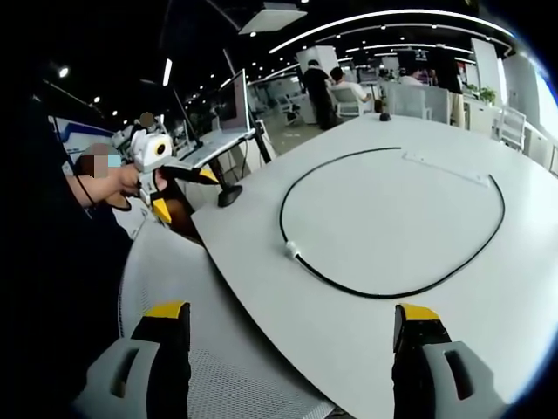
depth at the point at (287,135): 141.6 in
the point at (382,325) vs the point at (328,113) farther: The point at (328,113)
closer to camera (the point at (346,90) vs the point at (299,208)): The point at (299,208)
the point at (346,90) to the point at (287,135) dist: 69.8 in
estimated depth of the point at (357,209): 14.3 in
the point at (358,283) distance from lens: 9.6 in
